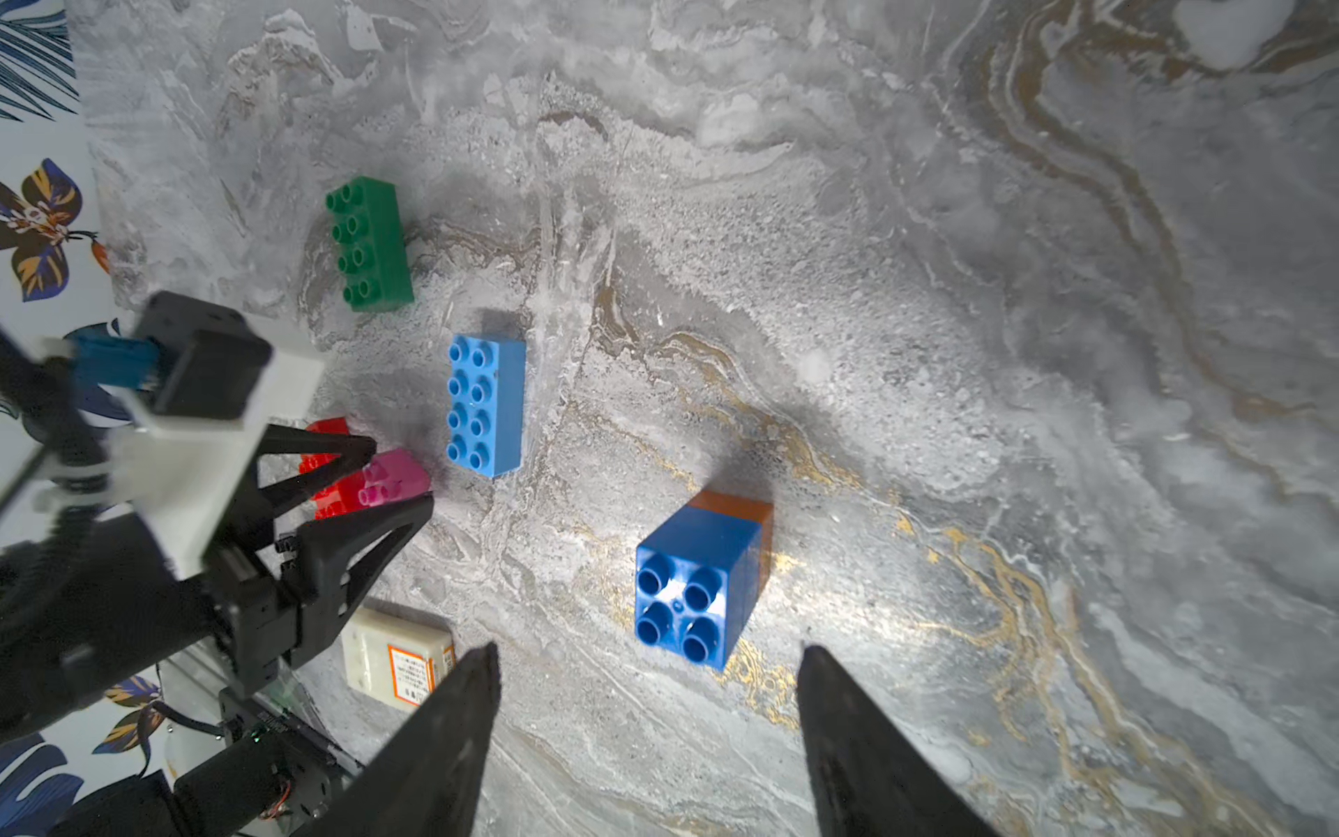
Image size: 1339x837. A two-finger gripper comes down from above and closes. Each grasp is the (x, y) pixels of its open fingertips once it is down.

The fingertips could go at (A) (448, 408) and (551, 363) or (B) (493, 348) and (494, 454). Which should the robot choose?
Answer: A

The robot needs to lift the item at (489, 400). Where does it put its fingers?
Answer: [[492, 318], [506, 485]]

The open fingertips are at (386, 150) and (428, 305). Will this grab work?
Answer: No

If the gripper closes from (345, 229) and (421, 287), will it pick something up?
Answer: Yes

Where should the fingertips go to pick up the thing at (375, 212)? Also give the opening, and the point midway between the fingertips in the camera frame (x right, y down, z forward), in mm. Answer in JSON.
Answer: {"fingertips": [[372, 172], [395, 320]], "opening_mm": 79, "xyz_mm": [-153, -88, 270]}

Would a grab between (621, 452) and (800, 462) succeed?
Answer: No

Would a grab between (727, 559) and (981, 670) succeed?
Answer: No

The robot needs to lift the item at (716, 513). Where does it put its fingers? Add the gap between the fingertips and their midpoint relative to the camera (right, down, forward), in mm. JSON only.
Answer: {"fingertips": [[629, 559], [805, 586]], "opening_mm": 67, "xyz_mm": [21, 54, 169]}

